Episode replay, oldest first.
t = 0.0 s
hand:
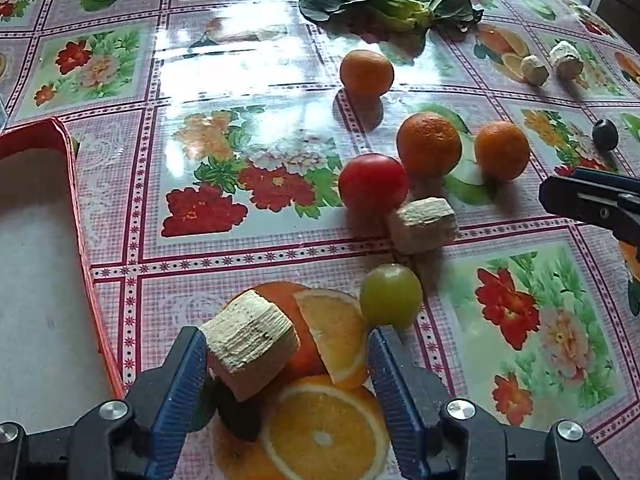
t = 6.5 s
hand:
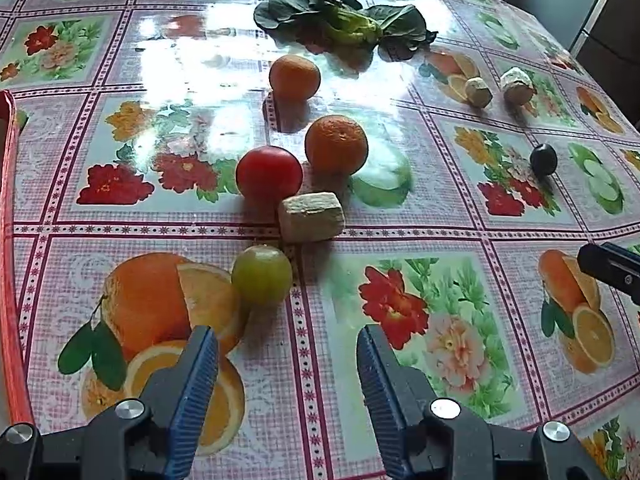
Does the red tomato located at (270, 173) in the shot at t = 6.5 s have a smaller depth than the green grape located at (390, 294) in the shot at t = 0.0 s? no
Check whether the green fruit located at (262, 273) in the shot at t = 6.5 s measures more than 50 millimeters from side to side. no
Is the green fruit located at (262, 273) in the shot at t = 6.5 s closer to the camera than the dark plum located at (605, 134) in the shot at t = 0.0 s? yes
